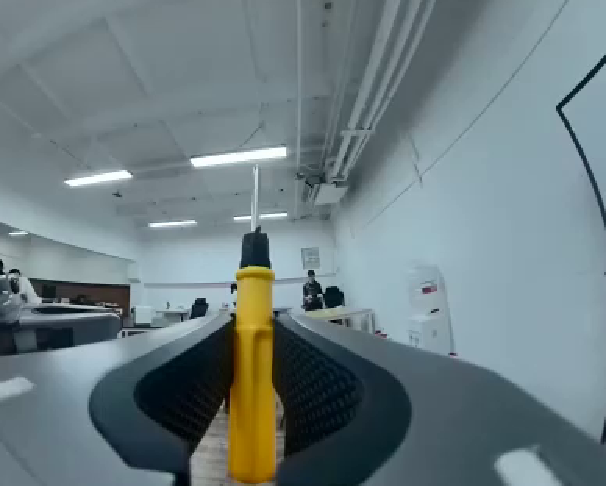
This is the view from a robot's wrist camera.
(1) Is the separation between the spot at pixel (227,288) and the camera under 1000 cm? Answer yes or no.
Solution: Yes.
(2) Tell me the distance between the camera and the spot at pixel (216,217). No need to be exact. Answer in a sentence.
Solution: Its depth is about 527 cm.
(3) Say the depth of the spot at pixel (81,199). No need to be exact. Tell me briefly.
Solution: Roughly 358 cm from the viewpoint.
(4) how far apart the spot at pixel (216,217) and the spot at pixel (227,288)
No need to be exact. Answer in a sentence.
Solution: It's about 166 cm.
(5) Give me the depth of the spot at pixel (236,221). No need to be exact. Answer in a sentence.
Solution: I'd say 537 cm.
(6) Please tell me the depth of the spot at pixel (442,94) as seen from the camera. No need to be exact. Answer in a sentence.
Solution: It's roughly 151 cm from the lens.
(7) Work out how far the spot at pixel (113,294) is from the camera's viewpoint. No need to be exact. Tell me briefly.
Solution: Close to 482 cm.
(8) Estimate depth: the spot at pixel (222,39). No need to be exact. Answer in a sentence.
Solution: I'd say 172 cm.
